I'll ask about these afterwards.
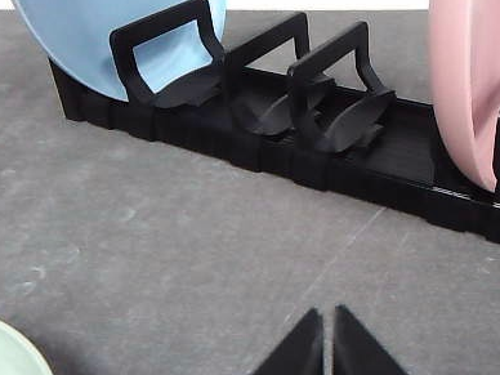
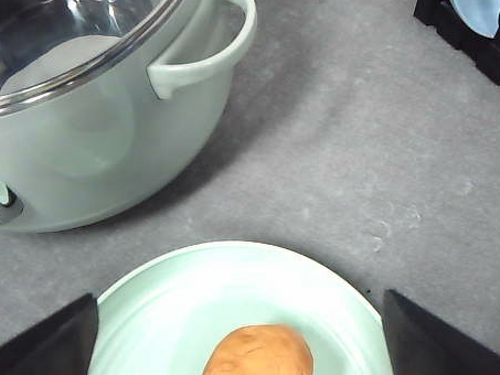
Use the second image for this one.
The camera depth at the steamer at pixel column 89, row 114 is 24.1 cm.
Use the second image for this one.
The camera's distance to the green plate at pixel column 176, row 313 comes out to 29.9 cm.
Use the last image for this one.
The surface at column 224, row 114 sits 37.7 cm from the camera.
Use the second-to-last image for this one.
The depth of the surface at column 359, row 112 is 41.2 cm.
